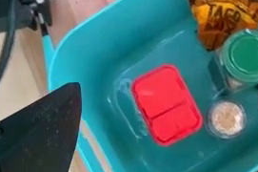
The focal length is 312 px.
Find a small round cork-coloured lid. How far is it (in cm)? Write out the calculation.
Position in the image: (227, 118)
Endpoints: (208, 119), (246, 119)
Apparent size = 246 - 208 = 38 px
Real size ≈ 3.6 cm
Depth = focal length × real size / apparent size = 312 × 3.6 / 38 = 29.6 cm
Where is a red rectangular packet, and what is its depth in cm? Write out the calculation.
Position in the image: (165, 105)
Endpoints: (149, 72), (182, 138)
Apparent size = √((182 - 149)² + (138 - 72)²) = 74 px
Real size ≈ 6.5 cm
Depth = focal length × real size / apparent size = 312 × 6.5 / 74 = 27.4 cm
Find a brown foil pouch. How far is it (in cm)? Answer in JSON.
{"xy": [221, 14], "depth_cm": 30.5}
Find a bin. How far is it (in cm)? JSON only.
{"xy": [84, 43], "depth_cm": 29.0}
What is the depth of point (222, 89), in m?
0.33
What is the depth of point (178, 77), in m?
0.29
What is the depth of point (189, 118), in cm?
27.5
